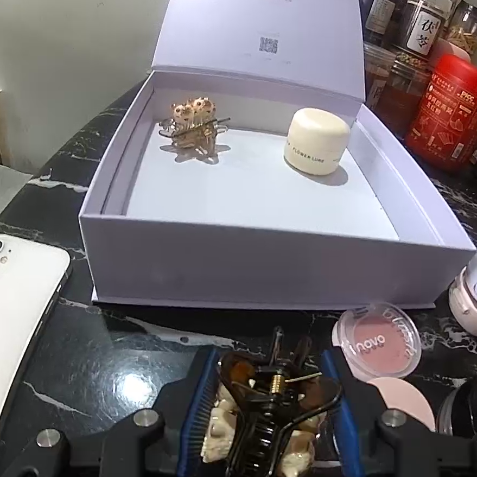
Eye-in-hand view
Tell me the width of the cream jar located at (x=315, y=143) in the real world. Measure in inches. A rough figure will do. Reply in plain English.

The width of the cream jar located at (x=315, y=143) is 2 inches.

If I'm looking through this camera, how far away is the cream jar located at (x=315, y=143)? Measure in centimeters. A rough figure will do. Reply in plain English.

The z-distance from the camera to the cream jar located at (x=315, y=143) is 27 centimeters.

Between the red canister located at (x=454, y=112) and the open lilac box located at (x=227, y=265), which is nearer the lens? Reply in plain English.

Of the open lilac box located at (x=227, y=265) and the red canister located at (x=454, y=112), the camera is closer to the open lilac box.

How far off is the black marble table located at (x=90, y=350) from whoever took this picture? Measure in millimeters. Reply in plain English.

The camera sees the black marble table located at (x=90, y=350) at a depth of 147 millimeters.

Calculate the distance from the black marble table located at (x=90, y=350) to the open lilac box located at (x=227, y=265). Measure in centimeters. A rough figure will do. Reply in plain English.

The Euclidean distance from the black marble table located at (x=90, y=350) to the open lilac box located at (x=227, y=265) measures 8 centimeters.

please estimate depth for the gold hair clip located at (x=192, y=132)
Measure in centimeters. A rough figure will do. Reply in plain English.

Seen from the camera, the gold hair clip located at (x=192, y=132) lies at a depth of 26 centimeters.

